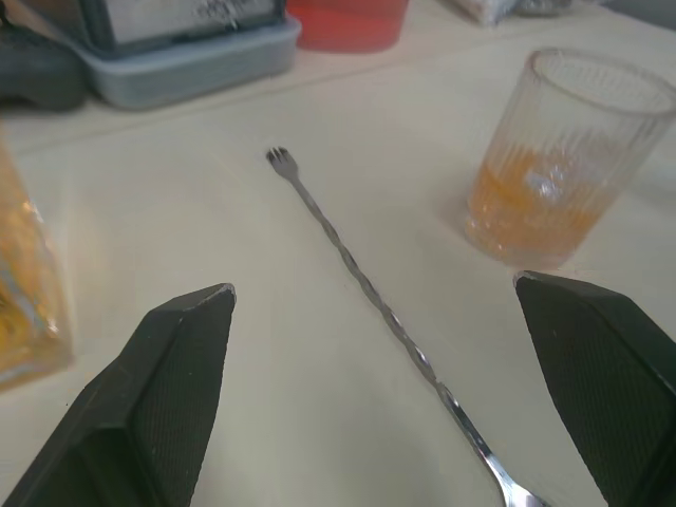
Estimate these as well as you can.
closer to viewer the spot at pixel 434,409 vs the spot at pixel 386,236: the spot at pixel 434,409
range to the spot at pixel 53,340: 14.9 centimetres
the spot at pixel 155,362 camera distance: 6.4 centimetres
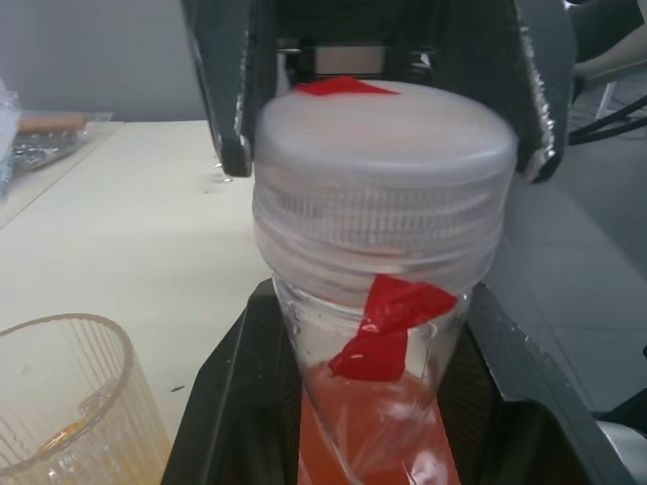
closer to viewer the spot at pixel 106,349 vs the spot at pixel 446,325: the spot at pixel 446,325
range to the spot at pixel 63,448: 12.0 centimetres
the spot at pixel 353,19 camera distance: 9.9 centimetres
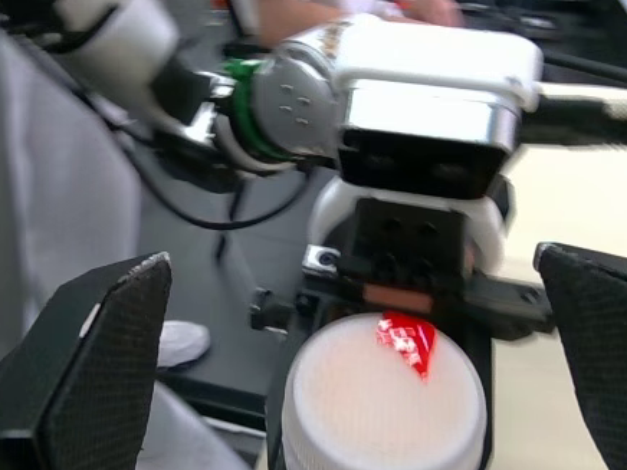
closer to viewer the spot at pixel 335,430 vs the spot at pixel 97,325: the spot at pixel 97,325
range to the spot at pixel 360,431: 10.4 centimetres
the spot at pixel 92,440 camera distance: 6.6 centimetres
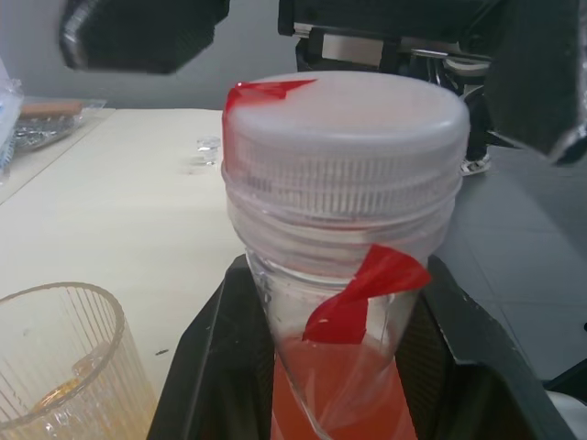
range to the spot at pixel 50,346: 16.8 centimetres
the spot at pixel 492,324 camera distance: 6.0 centimetres
